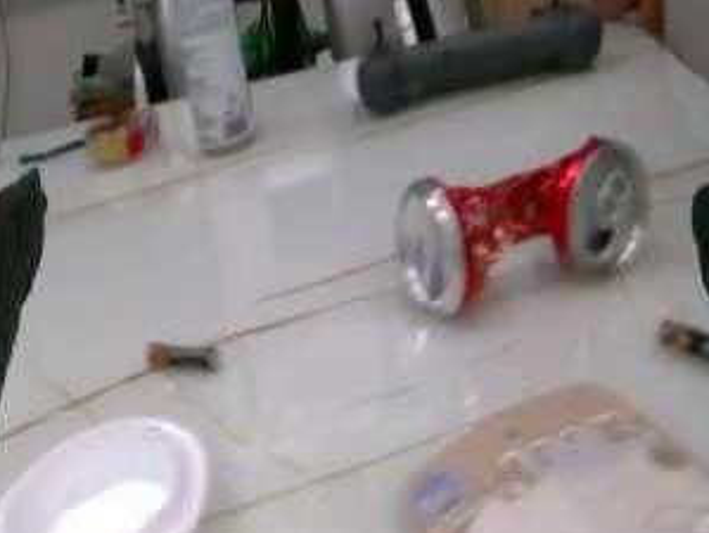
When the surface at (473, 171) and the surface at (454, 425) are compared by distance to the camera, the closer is the surface at (454, 425).
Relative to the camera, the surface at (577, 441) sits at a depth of 13 in.
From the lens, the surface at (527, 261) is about 18 in away.
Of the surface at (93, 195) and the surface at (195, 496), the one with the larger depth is the surface at (93, 195).
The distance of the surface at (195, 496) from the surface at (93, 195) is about 16 in.
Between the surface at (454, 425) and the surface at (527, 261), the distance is 5 in.
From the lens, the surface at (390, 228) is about 21 in away.
